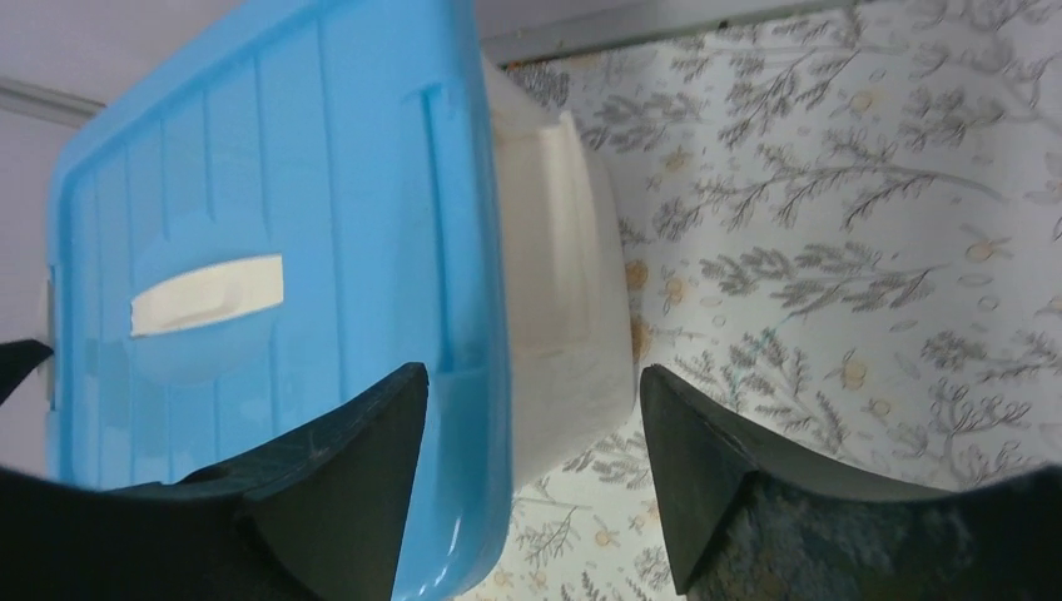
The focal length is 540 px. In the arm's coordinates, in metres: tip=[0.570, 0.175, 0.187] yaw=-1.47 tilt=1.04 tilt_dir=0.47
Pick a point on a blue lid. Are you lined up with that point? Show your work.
Blue lid: pixel (293, 147)
Going straight down, the gripper lands at: (705, 356)
Gap right in the image ≈ -0.101 m
Gap up in the image ≈ 0.082 m
Image right, in the arm's axes = (cos(yaw), sin(yaw)) = (cos(-1.47), sin(-1.47)) = (0.101, -0.995)
Image up, in the arm's axes = (-sin(yaw), cos(yaw)) = (0.995, 0.101)
Move = gap right * image right + gap up * image up = -0.101 * (0.101, -0.995) + 0.082 * (0.995, 0.101) = (0.071, 0.109) m
Target = tip + move = (0.570, 0.175) + (0.071, 0.109) = (0.641, 0.284) m
Length of the move = sqrt(0.071^2 + 0.109^2) = 0.130 m
Lined up (within 0.02 m)? 0.130 >= 0.02, so no
